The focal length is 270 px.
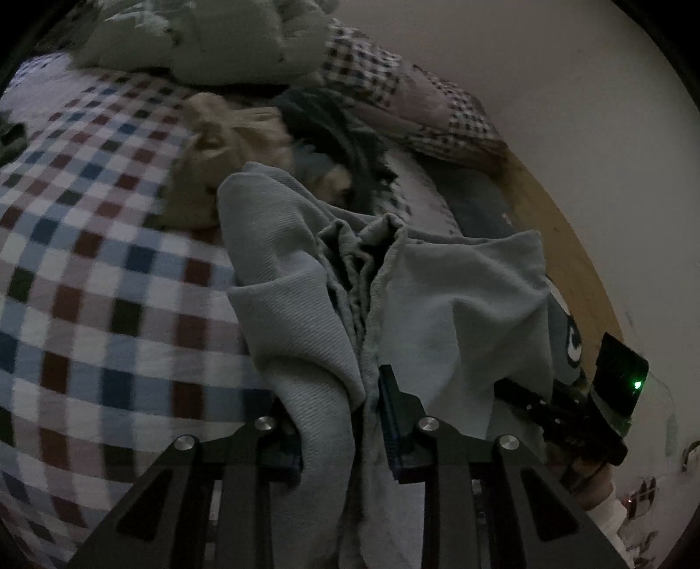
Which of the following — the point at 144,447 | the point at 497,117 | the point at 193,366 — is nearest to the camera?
the point at 144,447

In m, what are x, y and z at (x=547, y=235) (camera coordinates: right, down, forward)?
(0.835, -0.280, 0.855)

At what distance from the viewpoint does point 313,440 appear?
0.08 meters

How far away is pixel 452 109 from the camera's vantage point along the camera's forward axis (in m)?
0.74

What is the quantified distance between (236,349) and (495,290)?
194mm

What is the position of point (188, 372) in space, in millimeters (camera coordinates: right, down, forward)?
(-105, 46, 155)

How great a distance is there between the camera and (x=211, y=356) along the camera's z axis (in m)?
0.17

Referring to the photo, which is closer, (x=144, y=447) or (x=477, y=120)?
(x=144, y=447)

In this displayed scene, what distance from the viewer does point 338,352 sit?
3.60 inches

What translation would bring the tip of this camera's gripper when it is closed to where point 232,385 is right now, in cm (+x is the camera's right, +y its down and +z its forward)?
(-7.9, 2.3, 4.2)

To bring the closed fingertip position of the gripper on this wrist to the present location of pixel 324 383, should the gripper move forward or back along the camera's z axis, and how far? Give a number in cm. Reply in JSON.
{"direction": "back", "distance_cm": 3.9}

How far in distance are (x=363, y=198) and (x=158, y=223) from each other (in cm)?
27.5

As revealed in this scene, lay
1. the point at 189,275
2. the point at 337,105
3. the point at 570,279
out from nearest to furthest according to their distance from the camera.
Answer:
the point at 189,275 < the point at 337,105 < the point at 570,279

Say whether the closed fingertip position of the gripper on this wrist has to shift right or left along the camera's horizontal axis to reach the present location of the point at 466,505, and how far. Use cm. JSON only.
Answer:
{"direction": "right", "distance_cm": 2.9}

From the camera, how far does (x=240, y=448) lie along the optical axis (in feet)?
0.22

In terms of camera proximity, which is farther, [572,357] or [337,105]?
[572,357]

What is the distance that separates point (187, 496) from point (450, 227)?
870mm

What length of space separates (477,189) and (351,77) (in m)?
0.64

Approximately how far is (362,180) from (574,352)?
73.8cm

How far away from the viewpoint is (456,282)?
180 millimetres

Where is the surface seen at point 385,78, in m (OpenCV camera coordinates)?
(0.122, -0.678, 0.593)

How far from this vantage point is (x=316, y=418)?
0.273ft

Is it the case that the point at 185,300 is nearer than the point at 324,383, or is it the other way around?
the point at 324,383

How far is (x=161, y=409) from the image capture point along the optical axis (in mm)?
132

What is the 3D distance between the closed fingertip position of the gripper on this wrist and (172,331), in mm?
124

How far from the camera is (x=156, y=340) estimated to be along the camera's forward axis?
5.85 inches

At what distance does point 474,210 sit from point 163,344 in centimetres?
99.0
